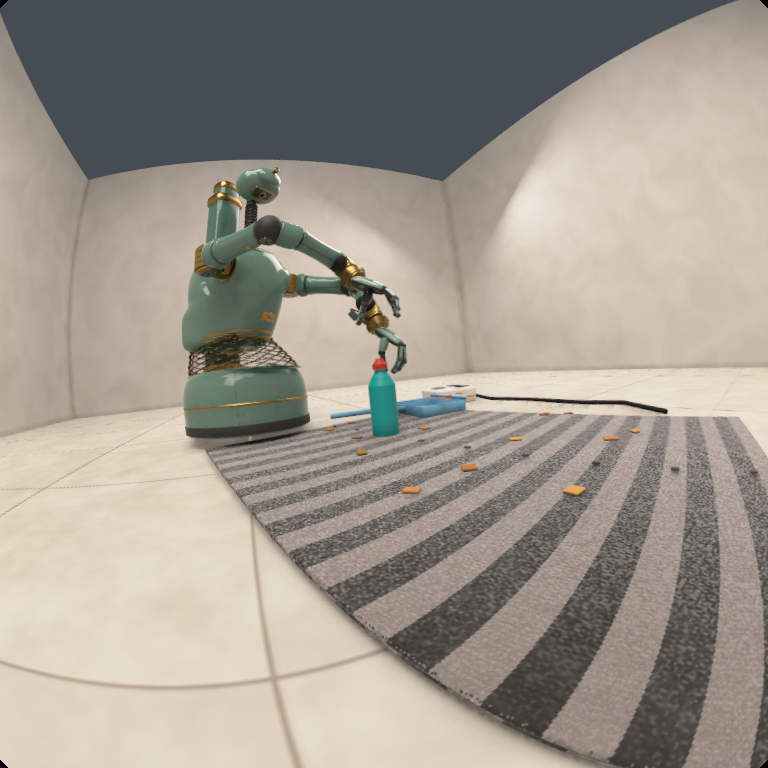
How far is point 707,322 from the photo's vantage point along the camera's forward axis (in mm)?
1370

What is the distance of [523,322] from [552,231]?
97.7 cm

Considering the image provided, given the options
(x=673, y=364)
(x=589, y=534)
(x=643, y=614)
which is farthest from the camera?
(x=673, y=364)

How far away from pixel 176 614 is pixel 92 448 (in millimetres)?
1085

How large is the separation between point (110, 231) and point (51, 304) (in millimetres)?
1007

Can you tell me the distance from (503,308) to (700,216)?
89.01 inches

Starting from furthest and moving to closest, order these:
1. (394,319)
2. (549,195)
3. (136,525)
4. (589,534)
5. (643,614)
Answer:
(394,319)
(549,195)
(136,525)
(589,534)
(643,614)

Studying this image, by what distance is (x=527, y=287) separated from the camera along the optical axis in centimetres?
292.8

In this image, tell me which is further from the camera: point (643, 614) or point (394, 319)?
point (394, 319)

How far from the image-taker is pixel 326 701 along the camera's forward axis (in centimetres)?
11.3

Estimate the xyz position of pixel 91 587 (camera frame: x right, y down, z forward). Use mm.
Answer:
(-275, 191, 170)

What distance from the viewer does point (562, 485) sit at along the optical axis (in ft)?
1.129

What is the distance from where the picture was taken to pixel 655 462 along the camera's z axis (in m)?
0.333

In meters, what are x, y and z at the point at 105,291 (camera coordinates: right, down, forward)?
(-2.797, -0.929, 2.308)

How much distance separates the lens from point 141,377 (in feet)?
8.256

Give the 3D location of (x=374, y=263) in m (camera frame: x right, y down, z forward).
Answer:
(-0.107, -1.355, 3.471)

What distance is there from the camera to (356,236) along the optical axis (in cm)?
337.9

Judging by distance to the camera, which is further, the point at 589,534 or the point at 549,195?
the point at 549,195

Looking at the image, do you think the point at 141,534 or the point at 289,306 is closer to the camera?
the point at 141,534

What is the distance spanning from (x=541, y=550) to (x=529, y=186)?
3.451 m

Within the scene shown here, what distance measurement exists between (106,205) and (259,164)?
5.995 feet

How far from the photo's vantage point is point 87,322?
2.237 meters

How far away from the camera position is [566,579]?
179mm
